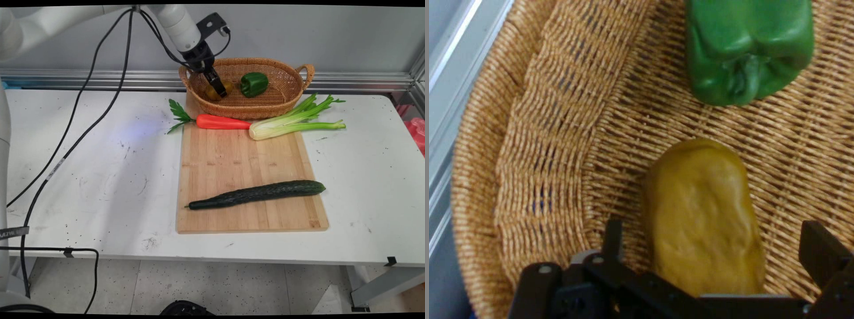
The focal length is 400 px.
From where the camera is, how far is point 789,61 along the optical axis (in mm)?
199

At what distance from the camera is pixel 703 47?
0.19 m

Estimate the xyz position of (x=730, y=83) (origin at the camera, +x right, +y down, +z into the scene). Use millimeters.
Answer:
(46, -39, 210)

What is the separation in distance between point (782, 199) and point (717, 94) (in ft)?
0.23

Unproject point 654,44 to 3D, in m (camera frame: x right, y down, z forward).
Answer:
(0.008, -0.071, 0.247)

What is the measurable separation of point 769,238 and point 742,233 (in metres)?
0.05

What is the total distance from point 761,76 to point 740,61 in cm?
1.7

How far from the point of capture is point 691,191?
7.43 inches

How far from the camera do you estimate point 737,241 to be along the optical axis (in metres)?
0.18

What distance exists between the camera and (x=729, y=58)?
19.0 cm

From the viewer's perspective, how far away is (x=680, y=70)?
0.797 feet

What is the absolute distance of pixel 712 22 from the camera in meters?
0.19

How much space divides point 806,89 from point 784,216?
7.7 centimetres

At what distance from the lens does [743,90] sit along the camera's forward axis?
21.0 centimetres

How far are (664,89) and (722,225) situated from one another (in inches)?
3.74

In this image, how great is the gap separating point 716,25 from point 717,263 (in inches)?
4.29

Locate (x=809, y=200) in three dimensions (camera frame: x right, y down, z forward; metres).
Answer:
(0.095, 0.023, 0.229)

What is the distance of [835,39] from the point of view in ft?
0.81
